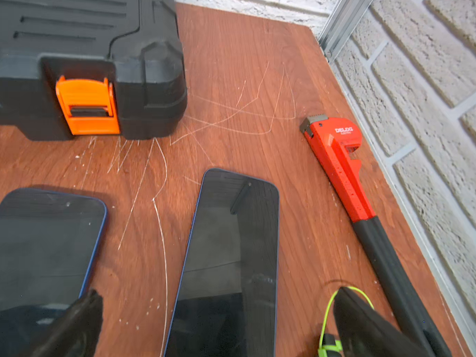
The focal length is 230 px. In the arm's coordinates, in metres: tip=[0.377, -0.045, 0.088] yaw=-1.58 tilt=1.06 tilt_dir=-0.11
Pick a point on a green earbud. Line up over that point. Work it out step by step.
Green earbud: pixel (326, 346)
Going straight down, the gripper lands at: (200, 314)
Gap right in the image ≈ 0.088 m
Gap up in the image ≈ -0.015 m
Image right, in the arm's axes = (cos(yaw), sin(yaw)) = (cos(-1.58), sin(-1.58)) = (-0.009, -1.000)
Image up, in the arm's axes = (-sin(yaw), cos(yaw)) = (1.000, -0.009)
Move = gap right × image right + gap up × image up = 0.088 × (-0.009, -1.000) + (-0.015) × (1.000, -0.009) = (-0.016, -0.088) m
Target = tip + move = (0.377, -0.045) + (-0.016, -0.088) = (0.361, -0.133) m
Distance to move = √((-0.016)² + (-0.088)²) = 0.089 m
Already lined up (within 0.02 m)? 0.089 ≥ 0.02, so no
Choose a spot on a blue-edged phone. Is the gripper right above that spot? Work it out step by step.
Blue-edged phone: pixel (229, 252)
Going straight down, the gripper lands at: (200, 314)
Gap right in the image ≈ 0.020 m
Gap up in the image ≈ 0.038 m
Image right, in the arm's axes = (cos(yaw), sin(yaw)) = (cos(-1.58), sin(-1.58)) = (-0.009, -1.000)
Image up, in the arm's axes = (-sin(yaw), cos(yaw)) = (1.000, -0.009)
Move = gap right × image right + gap up × image up = 0.020 × (-0.009, -1.000) + 0.038 × (1.000, -0.009) = (0.038, -0.020) m
Target = tip + move = (0.377, -0.045) + (0.038, -0.020) = (0.415, -0.065) m
Distance to move = √(0.038² + (-0.020)²) = 0.043 m
Lined up (within 0.02 m)? 0.043 ≥ 0.02, so no
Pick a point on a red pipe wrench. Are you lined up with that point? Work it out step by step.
Red pipe wrench: pixel (340, 159)
Going straight down, the gripper lands at: (200, 314)
Gap right in the image ≈ 0.143 m
Gap up in the image ≈ 0.137 m
Image right, in the arm's axes = (cos(yaw), sin(yaw)) = (cos(-1.58), sin(-1.58)) = (-0.009, -1.000)
Image up, in the arm's axes = (-sin(yaw), cos(yaw)) = (1.000, -0.009)
Move = gap right × image right + gap up × image up = 0.143 × (-0.009, -1.000) + 0.137 × (1.000, -0.009) = (0.136, -0.144) m
Target = tip + move = (0.377, -0.045) + (0.136, -0.144) = (0.513, -0.189) m
Distance to move = √(0.136² + (-0.144)²) = 0.198 m
Lined up (within 0.02 m)? 0.198 ≥ 0.02, so no
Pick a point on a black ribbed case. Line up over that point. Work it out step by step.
Black ribbed case: pixel (42, 37)
Going straight down, the gripper lands at: (200, 314)
Gap right in the image ≈ -0.118 m
Gap up in the image ≈ 0.136 m
Image right, in the arm's axes = (cos(yaw), sin(yaw)) = (cos(-1.58), sin(-1.58)) = (-0.009, -1.000)
Image up, in the arm's axes = (-sin(yaw), cos(yaw)) = (1.000, -0.009)
Move = gap right × image right + gap up × image up = -0.118 × (-0.009, -1.000) + 0.136 × (1.000, -0.009) = (0.137, 0.117) m
Target = tip + move = (0.377, -0.045) + (0.137, 0.117) = (0.514, 0.072) m
Distance to move = √(0.137² + 0.117²) = 0.180 m
Already lined up (within 0.02 m)? 0.180 ≥ 0.02, so no
